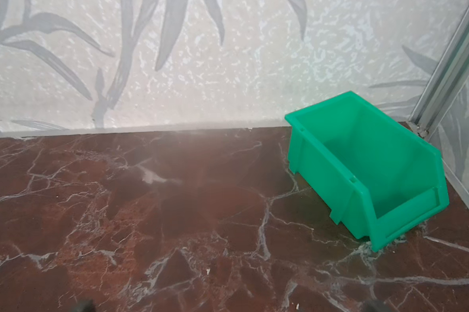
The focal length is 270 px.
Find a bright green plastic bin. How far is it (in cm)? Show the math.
Location: (328, 170)
Opposite edges: (322, 198), (405, 128)
Span in pixels = √((405 - 322)² + (198 - 128)²) = 109 px
True span ≈ 13.4 cm
Depth = focal length × true span / span in pixels = 270 × 13.4 / 109 = 33.2 cm
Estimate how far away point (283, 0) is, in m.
0.38
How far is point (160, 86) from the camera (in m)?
0.47
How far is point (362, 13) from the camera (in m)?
0.39
